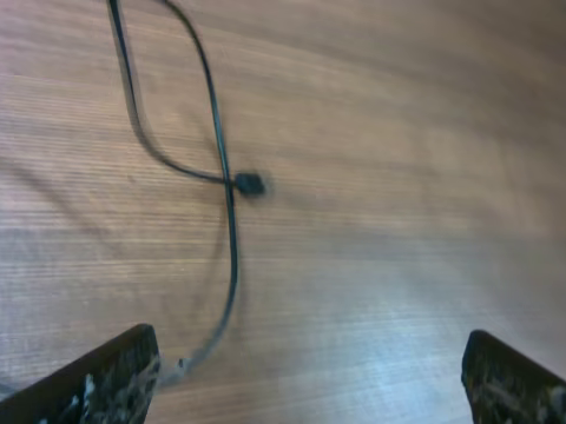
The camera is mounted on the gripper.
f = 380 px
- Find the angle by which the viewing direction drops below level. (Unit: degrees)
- 59 degrees.
